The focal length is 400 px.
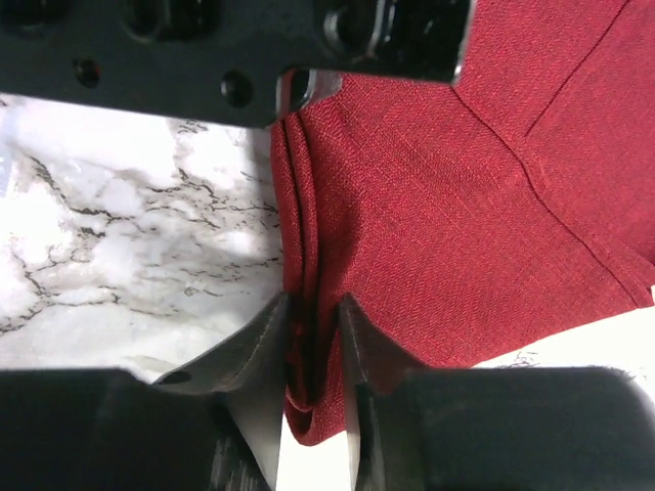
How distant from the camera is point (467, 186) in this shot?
0.170 meters

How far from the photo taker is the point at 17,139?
0.110m

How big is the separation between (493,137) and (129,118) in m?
0.139

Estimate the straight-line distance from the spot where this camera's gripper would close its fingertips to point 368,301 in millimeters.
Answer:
25

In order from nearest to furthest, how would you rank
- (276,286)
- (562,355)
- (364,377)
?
(364,377)
(276,286)
(562,355)

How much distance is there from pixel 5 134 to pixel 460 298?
176mm

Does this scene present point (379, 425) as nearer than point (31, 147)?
Yes

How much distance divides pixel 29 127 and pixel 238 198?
0.062 meters

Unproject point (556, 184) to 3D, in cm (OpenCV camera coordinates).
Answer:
(11.0, -3.1, 19.3)

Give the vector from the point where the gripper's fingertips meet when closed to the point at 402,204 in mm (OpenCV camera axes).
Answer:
(35, -37, 10)

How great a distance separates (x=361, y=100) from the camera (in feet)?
0.458

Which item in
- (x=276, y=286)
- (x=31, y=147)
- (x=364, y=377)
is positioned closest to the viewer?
(x=364, y=377)

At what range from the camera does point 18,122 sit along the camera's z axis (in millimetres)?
109

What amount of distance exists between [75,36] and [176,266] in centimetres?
10.3

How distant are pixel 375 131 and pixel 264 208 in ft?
0.160

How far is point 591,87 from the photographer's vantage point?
0.184 metres

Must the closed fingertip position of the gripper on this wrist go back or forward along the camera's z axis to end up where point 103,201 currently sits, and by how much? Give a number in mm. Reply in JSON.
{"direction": "back", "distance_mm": 25}

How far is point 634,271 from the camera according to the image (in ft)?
0.763

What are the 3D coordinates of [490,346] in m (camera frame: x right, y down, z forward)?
(0.079, 0.049, 0.197)

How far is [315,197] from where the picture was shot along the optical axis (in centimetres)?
14.2

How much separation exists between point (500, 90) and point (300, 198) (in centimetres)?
9.7

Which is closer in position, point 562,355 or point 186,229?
point 186,229

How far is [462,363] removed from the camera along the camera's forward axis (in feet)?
0.623

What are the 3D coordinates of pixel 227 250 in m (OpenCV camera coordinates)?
(-0.037, 0.001, 0.146)

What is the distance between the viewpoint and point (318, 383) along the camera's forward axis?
14.7 cm

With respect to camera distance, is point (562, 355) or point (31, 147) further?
point (562, 355)

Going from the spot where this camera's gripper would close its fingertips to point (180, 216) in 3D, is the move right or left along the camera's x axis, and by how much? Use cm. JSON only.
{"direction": "left", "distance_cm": 4.4}
